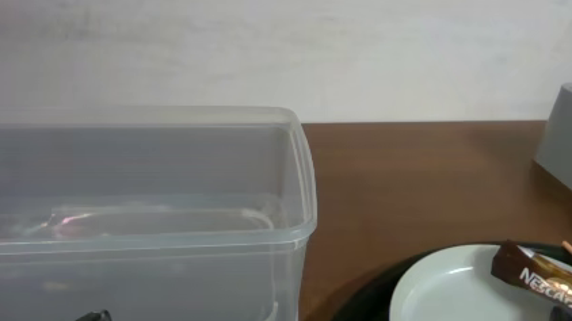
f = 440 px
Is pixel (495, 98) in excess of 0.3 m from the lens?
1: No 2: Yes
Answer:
2
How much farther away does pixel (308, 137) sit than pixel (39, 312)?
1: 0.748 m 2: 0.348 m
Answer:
2
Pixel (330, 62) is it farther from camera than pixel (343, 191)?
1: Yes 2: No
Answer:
1
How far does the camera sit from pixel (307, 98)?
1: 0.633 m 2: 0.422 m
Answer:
1
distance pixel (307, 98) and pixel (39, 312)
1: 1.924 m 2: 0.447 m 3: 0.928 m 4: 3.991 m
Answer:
2
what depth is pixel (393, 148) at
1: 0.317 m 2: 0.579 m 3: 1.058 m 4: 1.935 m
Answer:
2
